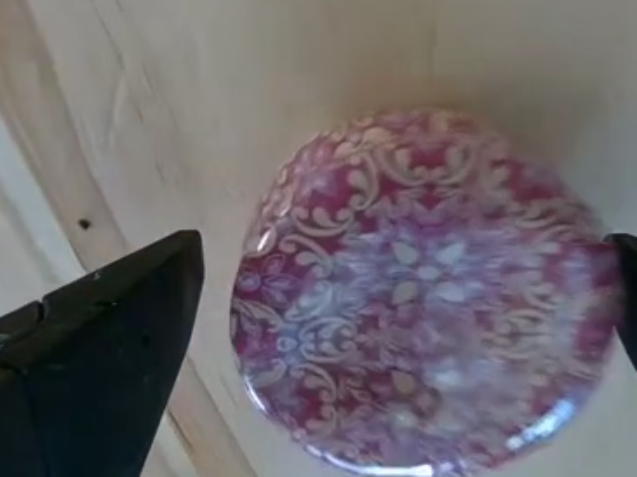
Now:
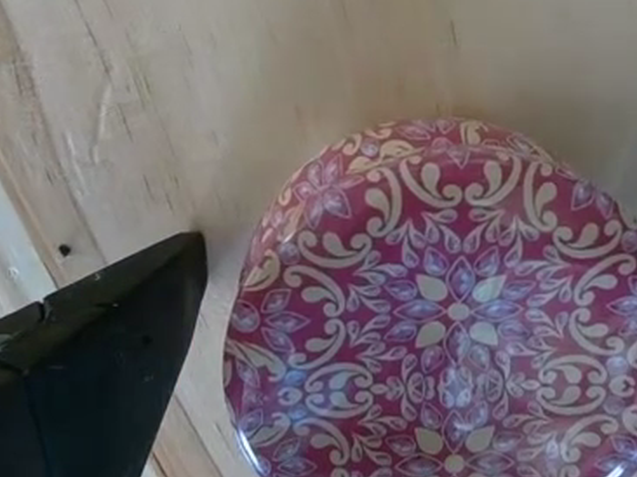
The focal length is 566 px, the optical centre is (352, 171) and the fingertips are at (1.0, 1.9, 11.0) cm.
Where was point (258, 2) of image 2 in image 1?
[254, 5]
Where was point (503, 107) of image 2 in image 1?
[477, 96]
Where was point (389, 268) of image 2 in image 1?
[369, 237]
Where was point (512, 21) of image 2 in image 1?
[481, 19]
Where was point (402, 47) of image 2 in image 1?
[384, 43]
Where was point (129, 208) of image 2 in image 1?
[142, 187]
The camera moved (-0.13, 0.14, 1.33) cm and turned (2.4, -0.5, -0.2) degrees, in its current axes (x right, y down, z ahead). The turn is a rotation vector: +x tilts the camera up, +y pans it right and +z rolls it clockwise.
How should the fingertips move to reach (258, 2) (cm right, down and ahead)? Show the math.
Match in image 1: (254, 5)
Lens distortion: small
With the camera's turn undone = (254, 5) rotated by (-2.4, 0.5, 0.2) degrees = (261, 30)
Disparity in y = 30 - 2 = 28 px
Pixels from centre = 30 - 171 = -141 px
Depth = (focal length * move down - pixels from centre * move ahead) / disparity = (566 * 0.14 - (-141) * 1.33) / 28 = (79.24 - (-187.53)) / 28 = 266.77 / 28 = 9.5 cm
Right of the camera = (x - centre x) * depth / focal length = (258 - 352) * 9.5 / 566 = -1.6 cm
Down from the camera = (y - centre y) * depth / focal length = (2 - 171) * 9.5 / 566 = -2.8 cm
Offset = (right, down, depth) - fingertips = (-1.6, -2.8, 9.5) - (1.0, 1.9, 11.0) = (-2.6, -4.7, -1.5) cm
Between the fingers? no
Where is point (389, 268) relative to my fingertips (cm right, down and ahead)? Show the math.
Match in image 1: (369, 237)
Lens distortion: small
With the camera's turn undone = (369, 237) rotated by (-2.4, 0.5, 0.2) degrees = (374, 261)
Disparity in x = 374 - 389 = -15 px
Pixels from centre = 374 - 352 = 22 px
Depth = (focal length * move right - pixels from centre * move ahead) / disparity = (566 * (-0.13) - 22 * 1.33) / (-15) = (-73.58 - 29.26) / (-15) = -102.84 / (-15) = 6.9 cm
Right of the camera = (x - centre x) * depth / focal length = (389 - 352) * 6.9 / 566 = 0.5 cm
Down from the camera = (y - centre y) * depth / focal length = (268 - 171) * 6.9 / 566 = 1.2 cm
Offset = (right, down, depth) - fingertips = (0.5, 1.2, 6.9) - (1.0, 1.9, 11.0) = (-0.5, -0.7, -4.1) cm
Between the fingers? no
